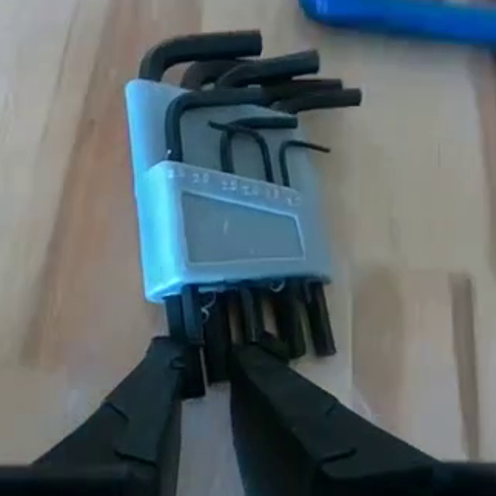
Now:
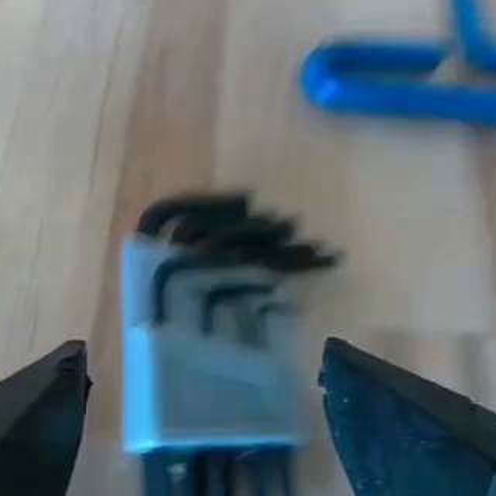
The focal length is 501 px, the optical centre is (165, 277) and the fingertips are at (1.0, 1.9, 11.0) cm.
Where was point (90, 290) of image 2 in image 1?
[45, 217]
